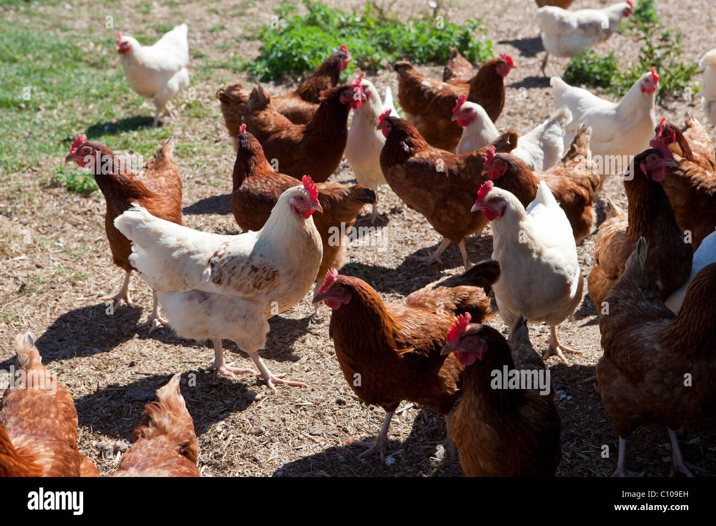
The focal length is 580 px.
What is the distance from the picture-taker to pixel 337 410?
4684mm

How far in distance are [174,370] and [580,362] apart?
3.53 metres

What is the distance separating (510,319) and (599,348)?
98 cm

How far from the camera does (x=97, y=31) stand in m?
12.7

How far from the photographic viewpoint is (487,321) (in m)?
5.55

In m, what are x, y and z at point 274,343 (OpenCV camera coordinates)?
(-0.80, 0.77, 5.53)

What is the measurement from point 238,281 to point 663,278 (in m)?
3.35

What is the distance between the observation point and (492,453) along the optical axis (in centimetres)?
327

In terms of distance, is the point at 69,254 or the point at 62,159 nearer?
the point at 69,254

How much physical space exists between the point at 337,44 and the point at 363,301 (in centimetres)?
807

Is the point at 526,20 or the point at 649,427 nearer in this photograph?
the point at 649,427

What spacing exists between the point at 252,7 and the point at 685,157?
11.4m

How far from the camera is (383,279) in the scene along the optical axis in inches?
246

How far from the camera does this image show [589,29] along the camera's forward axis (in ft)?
33.7

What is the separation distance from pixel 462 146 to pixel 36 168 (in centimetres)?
566

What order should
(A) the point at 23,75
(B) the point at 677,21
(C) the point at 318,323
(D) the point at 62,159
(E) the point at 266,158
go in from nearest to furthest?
(C) the point at 318,323 < (E) the point at 266,158 < (D) the point at 62,159 < (A) the point at 23,75 < (B) the point at 677,21

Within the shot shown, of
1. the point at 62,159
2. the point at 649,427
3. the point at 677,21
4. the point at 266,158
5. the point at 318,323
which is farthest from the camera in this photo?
the point at 677,21

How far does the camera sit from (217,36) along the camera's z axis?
12594mm

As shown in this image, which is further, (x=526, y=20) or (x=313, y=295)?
(x=526, y=20)

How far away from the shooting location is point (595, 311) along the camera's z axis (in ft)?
18.7

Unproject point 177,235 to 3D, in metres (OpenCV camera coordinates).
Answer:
(-1.42, -0.22, 4.57)

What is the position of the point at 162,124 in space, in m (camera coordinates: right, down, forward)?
(-3.10, -2.20, 9.22)

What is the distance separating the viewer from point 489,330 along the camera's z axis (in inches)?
130
